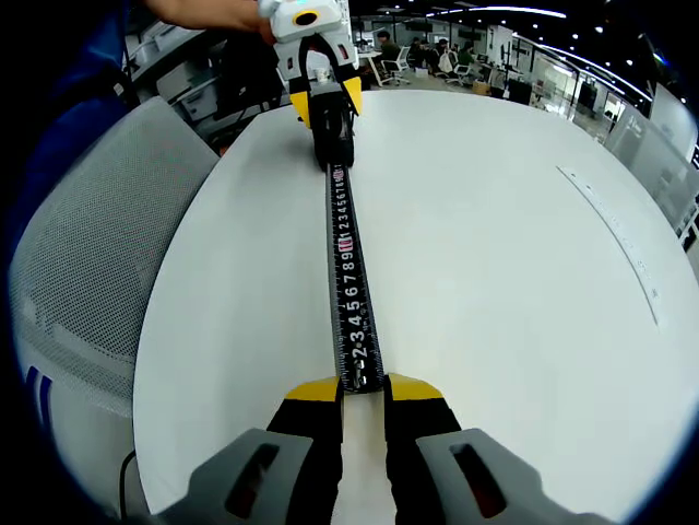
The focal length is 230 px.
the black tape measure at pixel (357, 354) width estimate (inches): 1
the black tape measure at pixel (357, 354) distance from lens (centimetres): 12
